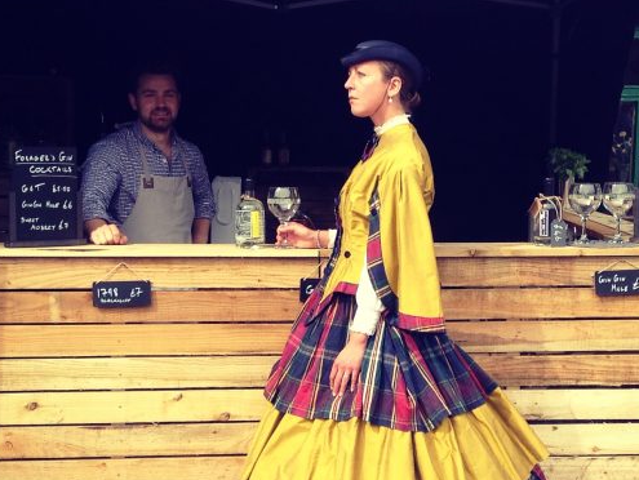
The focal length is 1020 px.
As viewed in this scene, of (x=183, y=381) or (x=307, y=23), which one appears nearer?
(x=183, y=381)

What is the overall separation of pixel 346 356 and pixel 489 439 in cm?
60

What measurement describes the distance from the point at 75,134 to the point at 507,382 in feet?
11.0

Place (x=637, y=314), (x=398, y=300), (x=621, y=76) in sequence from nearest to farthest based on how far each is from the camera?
(x=398, y=300)
(x=637, y=314)
(x=621, y=76)

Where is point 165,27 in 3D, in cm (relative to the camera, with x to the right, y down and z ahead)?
(-93, -128, 621)

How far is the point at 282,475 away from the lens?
3396 mm

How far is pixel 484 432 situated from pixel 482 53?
11.7ft

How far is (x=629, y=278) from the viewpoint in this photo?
384 centimetres

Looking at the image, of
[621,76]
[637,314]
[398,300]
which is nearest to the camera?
[398,300]

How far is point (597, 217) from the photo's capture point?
5044 mm

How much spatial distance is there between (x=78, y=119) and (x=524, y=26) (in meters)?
2.78

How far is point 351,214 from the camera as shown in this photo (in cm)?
341

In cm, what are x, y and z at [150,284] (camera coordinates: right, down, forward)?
(-62, 16, 375)

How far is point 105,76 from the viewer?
20.4 feet

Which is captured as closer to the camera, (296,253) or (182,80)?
(296,253)

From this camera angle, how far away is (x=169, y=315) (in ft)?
12.4

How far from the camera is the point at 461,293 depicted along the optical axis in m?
3.83

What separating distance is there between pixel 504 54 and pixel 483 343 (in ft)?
10.1

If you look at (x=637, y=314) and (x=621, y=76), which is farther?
(x=621, y=76)

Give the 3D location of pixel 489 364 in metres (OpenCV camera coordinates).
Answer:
(0.65, 0.48, 3.86)

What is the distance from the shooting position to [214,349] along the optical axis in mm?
3800

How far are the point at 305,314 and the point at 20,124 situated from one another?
2.99 m

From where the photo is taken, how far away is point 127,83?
6.27 m
